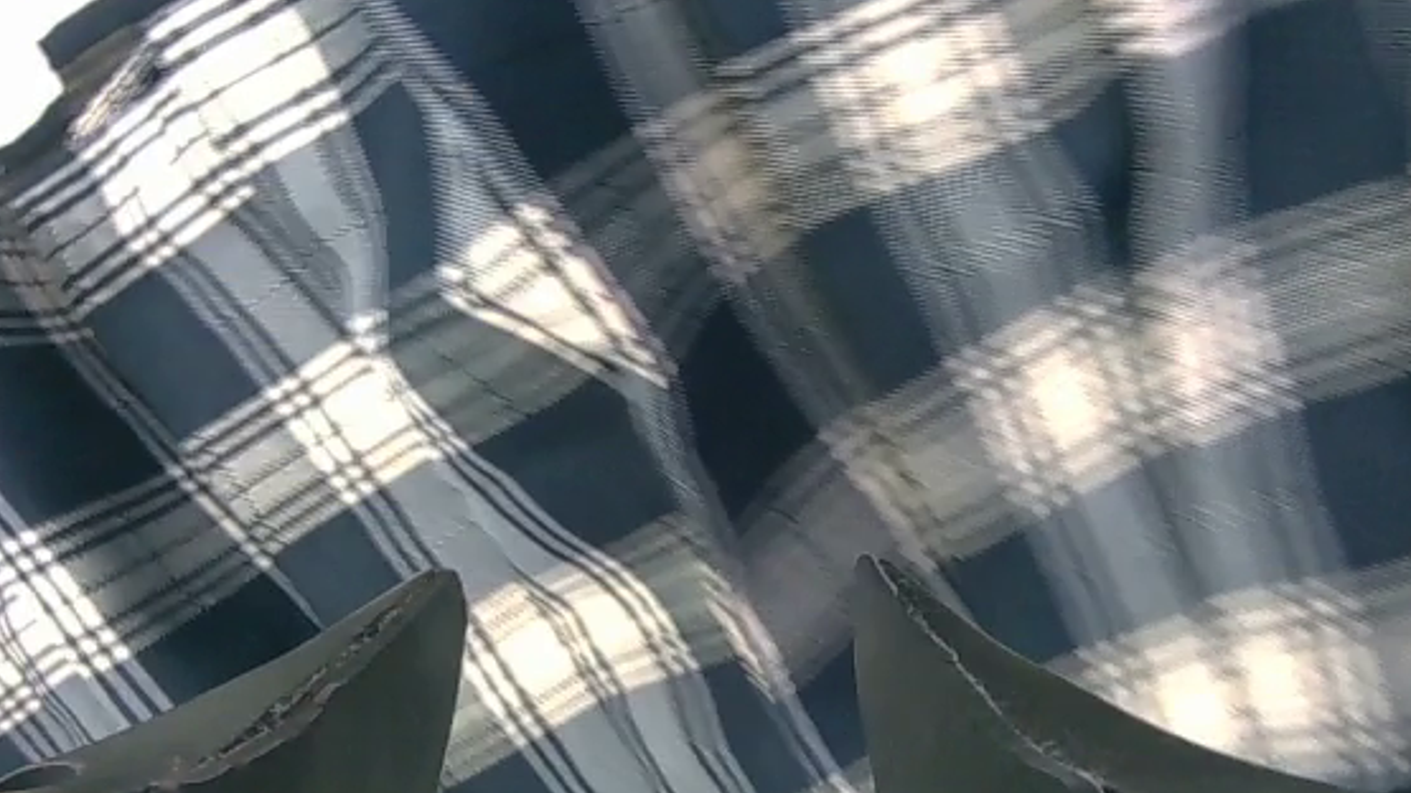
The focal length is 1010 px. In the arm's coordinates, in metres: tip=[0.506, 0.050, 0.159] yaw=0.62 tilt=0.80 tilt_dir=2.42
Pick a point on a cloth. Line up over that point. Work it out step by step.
Cloth: pixel (631, 232)
Going straight down, the gripper lands at: (777, 485)
Offset right in the picture ≈ -0.031 m
Offset up in the picture ≈ 0.063 m
Picture right, in the arm's axes = (cos(yaw), sin(yaw)) = (cos(0.62), sin(0.62)) = (0.814, 0.581)
Picture up, in the arm's axes = (-sin(yaw), cos(yaw)) = (-0.581, 0.814)
Move = offset right * picture right + offset up * picture up = -0.031 * (0.814, 0.581) + 0.063 * (-0.581, 0.814) = (-0.062, 0.033) m
Target = tip + move = (0.506, 0.050) + (-0.062, 0.033) = (0.444, 0.083) m
Length of the move = sqrt((-0.062)^2 + 0.033^2) = 0.070 m
Lined up before moving (within 0.02 m)? 0.070 >= 0.02, so no
